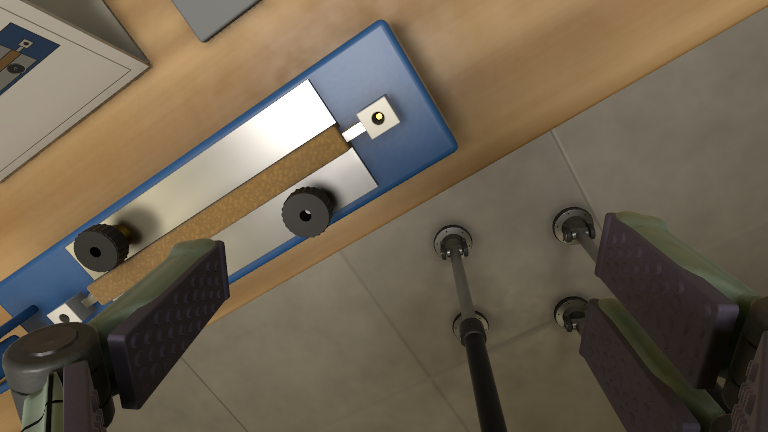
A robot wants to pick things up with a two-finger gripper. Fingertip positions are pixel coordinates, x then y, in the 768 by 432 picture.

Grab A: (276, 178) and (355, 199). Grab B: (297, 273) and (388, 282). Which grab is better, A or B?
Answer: A

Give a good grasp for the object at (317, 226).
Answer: [[275, 182], [349, 224]]

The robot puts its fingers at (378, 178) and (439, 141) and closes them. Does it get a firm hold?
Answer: No

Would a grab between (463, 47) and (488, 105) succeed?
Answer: No

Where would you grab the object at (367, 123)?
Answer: [[349, 134], [410, 94]]

